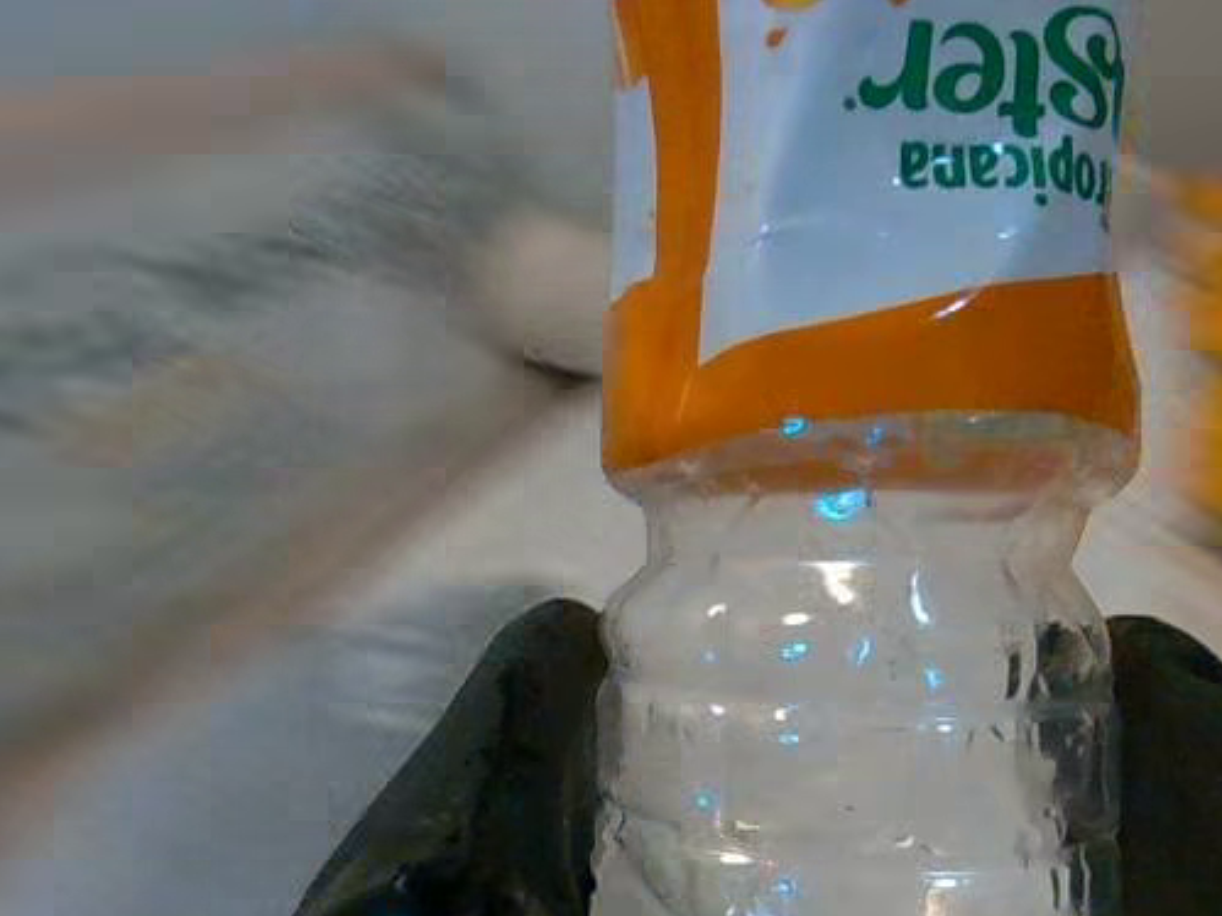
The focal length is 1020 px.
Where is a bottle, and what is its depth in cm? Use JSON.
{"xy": [870, 375], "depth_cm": 7.2}
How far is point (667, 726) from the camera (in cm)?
8.4
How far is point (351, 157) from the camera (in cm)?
87.2
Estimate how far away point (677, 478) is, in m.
0.080
